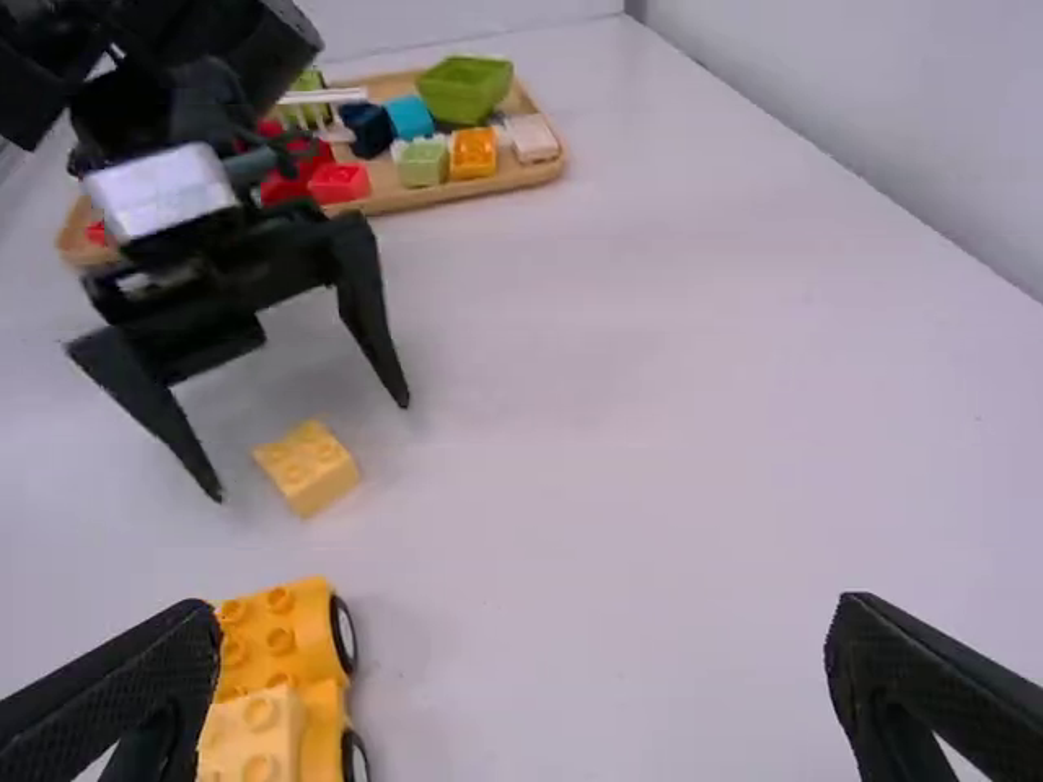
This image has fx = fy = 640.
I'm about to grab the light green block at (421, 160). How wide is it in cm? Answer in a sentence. The light green block at (421, 160) measures 4.0 cm across.
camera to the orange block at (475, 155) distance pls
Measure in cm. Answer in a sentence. The orange block at (475, 155) lies at roughly 48.0 cm from the camera.
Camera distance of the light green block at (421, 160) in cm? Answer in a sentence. The light green block at (421, 160) sits 47.3 cm from the camera.
